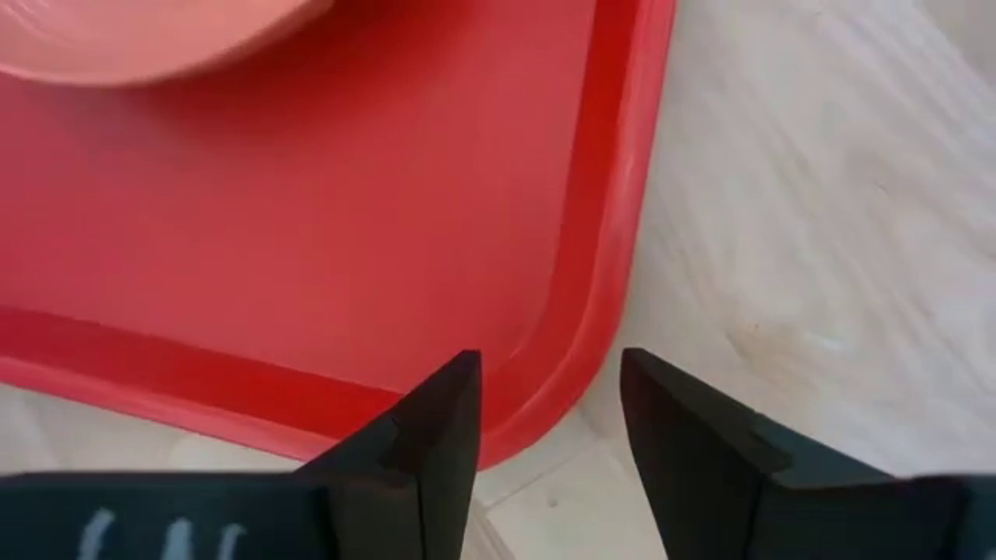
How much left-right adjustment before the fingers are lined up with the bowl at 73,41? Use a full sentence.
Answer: The side offset from the fingertips to the bowl at 73,41 works out to 16.6 cm left.
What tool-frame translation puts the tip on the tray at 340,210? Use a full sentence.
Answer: Your fingertips get to the tray at 340,210 if you move the hand 6.4 cm left, 1.9 cm up and 7.0 cm forward.
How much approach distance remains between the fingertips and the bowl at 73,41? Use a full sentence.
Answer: Along the gripper's pointing direction, the bowl at 73,41 lies ahead of the fingertips by 10.6 cm.
